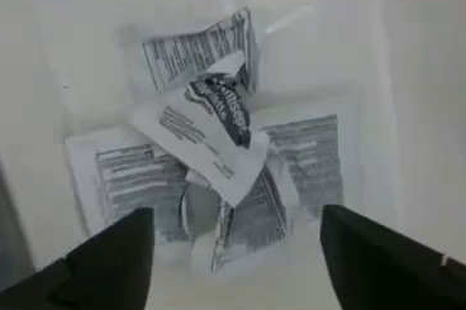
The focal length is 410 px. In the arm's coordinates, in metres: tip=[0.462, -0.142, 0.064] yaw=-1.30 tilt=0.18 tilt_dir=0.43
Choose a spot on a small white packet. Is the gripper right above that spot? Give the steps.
Small white packet: at (193, 119)
Going straight down, the gripper lands at: (228, 182)
Offset right in the picture ≈ -0.013 m
Offset up in the picture ≈ 0.022 m
Picture right, in the arm's axes = (cos(yaw), sin(yaw)) = (cos(-1.30), sin(-1.30)) = (0.267, -0.964)
Picture up, in the arm's axes = (-sin(yaw), cos(yaw)) = (0.964, 0.267)
Move = offset right · picture right + offset up · picture up = -0.013 · (0.267, -0.964) + 0.022 · (0.964, 0.267) = (0.018, 0.018) m
New position = tip + move = (0.462, -0.142) + (0.018, 0.018) = (0.480, -0.124) m
Length of the move = √(0.018² + 0.018²) = 0.025 m
Lined up (within 0.02 m)? 0.025 ≥ 0.02, so no
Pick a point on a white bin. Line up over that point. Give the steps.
White bin: at (427, 14)
Going straight down, the gripper lands at: (228, 182)
Offset right in the picture ≈ 0.072 m
Offset up in the picture ≈ 0.060 m
Picture right, in the arm's axes = (cos(yaw), sin(yaw)) = (cos(-1.30), sin(-1.30)) = (0.267, -0.964)
Picture up, in the arm's axes = (-sin(yaw), cos(yaw)) = (0.964, 0.267)
Move = offset right · picture right + offset up · picture up = 0.072 · (0.267, -0.964) + 0.060 · (0.964, 0.267) = (0.077, -0.053) m
New position = tip + move = (0.462, -0.142) + (0.077, -0.053) = (0.539, -0.195) m
Length of the move = √(0.077² + (-0.053)²) = 0.093 m
Lined up before moving (within 0.02 m)? 0.093 ≥ 0.02, so no
